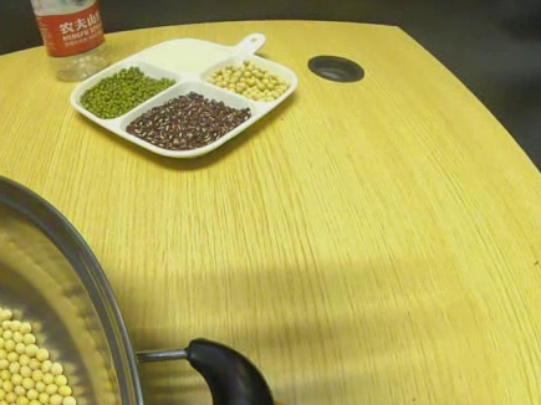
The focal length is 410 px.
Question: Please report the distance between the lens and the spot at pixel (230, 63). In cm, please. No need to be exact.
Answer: About 34 centimeters

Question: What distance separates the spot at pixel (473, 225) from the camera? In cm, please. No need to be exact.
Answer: About 25 centimeters

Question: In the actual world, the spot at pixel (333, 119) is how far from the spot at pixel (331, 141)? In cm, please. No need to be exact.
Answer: About 3 centimeters

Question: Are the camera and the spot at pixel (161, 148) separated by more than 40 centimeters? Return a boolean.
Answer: False

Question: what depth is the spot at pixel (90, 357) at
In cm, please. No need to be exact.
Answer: About 16 centimeters

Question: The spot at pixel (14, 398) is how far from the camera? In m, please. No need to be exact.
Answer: About 0.14 meters

